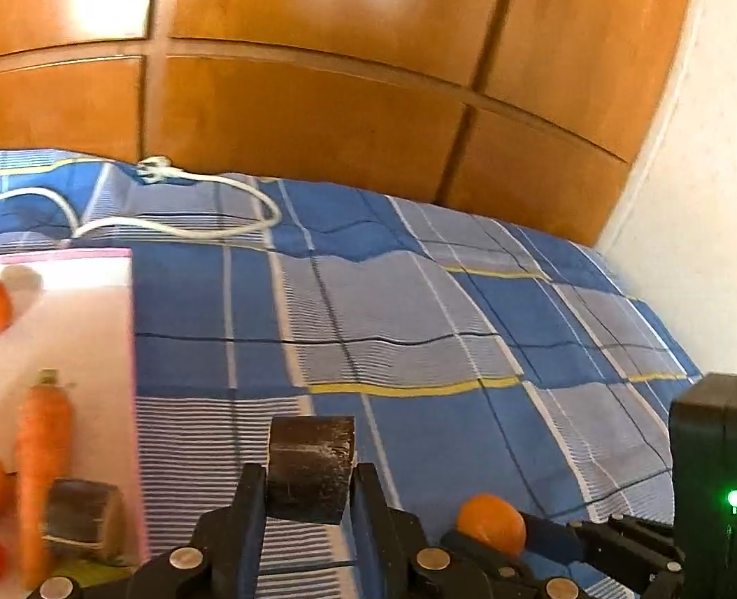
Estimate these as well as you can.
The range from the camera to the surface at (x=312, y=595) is 15 centimeters.
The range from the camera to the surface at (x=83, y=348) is 22 centimeters.
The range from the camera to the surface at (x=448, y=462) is 24 centimeters.
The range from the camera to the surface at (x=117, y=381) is 21 centimeters.
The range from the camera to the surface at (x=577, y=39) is 48 centimeters.
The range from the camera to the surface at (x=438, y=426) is 26 centimeters.
